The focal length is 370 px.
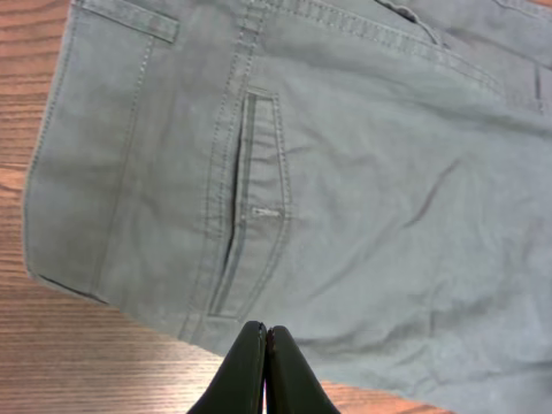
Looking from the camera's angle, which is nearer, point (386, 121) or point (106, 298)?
point (106, 298)

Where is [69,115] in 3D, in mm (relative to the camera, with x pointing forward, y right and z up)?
(219, -123, 54)

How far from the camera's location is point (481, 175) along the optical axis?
28.8cm

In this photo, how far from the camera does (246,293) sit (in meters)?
0.249

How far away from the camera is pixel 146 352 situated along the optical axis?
24.4cm

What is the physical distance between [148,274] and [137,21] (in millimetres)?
155

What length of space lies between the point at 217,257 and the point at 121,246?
0.061m

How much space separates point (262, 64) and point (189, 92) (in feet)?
0.165

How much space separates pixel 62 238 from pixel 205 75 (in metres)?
0.133

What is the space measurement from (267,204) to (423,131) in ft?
0.420

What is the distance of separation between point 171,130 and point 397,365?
0.774 feet

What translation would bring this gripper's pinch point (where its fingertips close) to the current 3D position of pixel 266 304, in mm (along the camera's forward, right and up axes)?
(158, -4, -32)

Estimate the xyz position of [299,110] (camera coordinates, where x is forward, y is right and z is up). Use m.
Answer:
(0.249, 0.015, 0.064)

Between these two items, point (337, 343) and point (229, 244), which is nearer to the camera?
point (229, 244)

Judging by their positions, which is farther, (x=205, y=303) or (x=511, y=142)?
(x=511, y=142)

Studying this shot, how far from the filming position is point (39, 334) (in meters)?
0.227

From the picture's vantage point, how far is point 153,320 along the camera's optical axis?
241 mm

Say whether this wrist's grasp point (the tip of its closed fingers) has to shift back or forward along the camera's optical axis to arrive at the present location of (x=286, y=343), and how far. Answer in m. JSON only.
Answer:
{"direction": "back", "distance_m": 0.017}

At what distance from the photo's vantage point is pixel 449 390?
0.300m

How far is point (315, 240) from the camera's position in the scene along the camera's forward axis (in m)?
0.257

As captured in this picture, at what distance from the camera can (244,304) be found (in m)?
0.249

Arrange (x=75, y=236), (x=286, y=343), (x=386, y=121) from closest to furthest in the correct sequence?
(x=286, y=343)
(x=75, y=236)
(x=386, y=121)

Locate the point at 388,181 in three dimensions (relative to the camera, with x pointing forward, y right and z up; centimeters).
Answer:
(26.9, 8.0, 1.8)

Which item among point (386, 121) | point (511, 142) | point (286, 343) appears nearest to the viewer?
point (286, 343)

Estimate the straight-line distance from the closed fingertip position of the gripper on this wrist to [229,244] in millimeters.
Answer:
151

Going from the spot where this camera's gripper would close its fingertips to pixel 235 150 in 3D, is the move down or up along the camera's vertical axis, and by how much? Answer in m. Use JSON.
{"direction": "up", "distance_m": 0.070}

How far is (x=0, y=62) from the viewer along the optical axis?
0.680 feet
